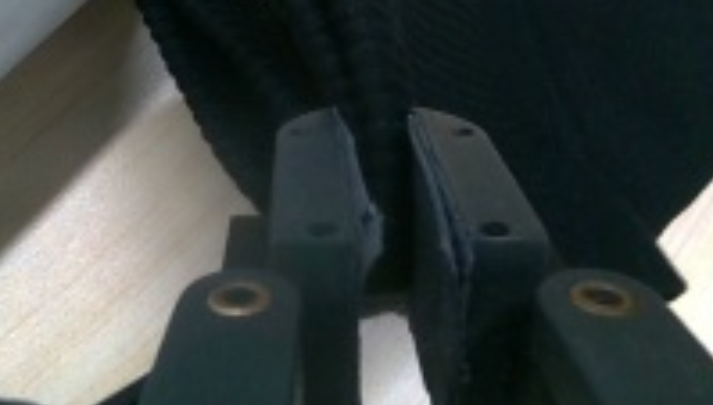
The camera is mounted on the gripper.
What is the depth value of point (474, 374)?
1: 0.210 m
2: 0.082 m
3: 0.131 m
2
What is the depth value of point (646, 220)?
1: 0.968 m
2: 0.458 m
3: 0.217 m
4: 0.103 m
3
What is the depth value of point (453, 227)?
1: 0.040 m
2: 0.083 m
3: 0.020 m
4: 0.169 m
2
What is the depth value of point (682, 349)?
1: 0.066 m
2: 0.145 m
1
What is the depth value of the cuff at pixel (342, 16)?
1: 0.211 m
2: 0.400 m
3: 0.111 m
3
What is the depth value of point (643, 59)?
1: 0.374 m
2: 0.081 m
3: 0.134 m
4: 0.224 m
4
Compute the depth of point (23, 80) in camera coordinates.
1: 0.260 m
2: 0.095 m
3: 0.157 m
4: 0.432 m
3
